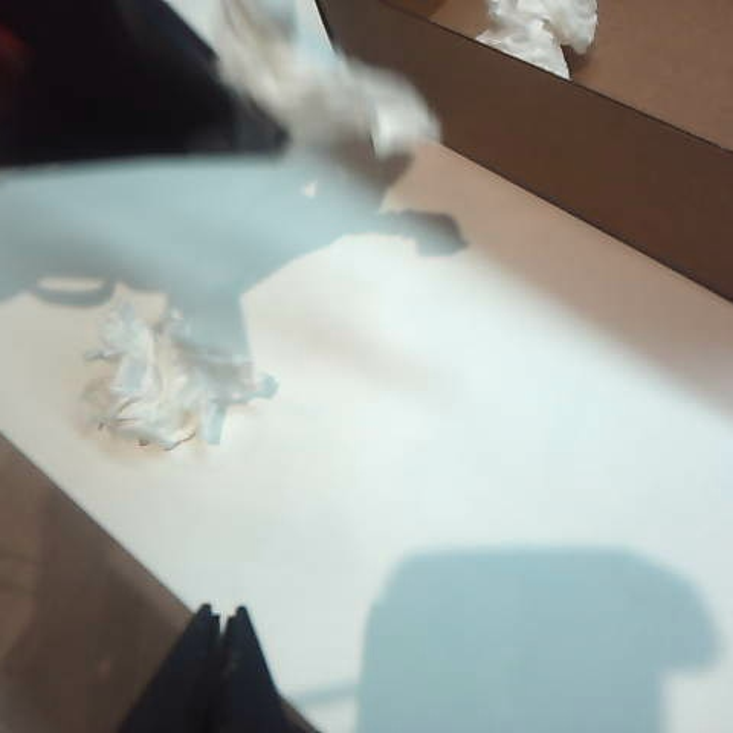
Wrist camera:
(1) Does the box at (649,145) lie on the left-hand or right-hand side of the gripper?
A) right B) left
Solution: A)
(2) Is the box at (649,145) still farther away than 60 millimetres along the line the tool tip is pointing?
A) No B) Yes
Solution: B)
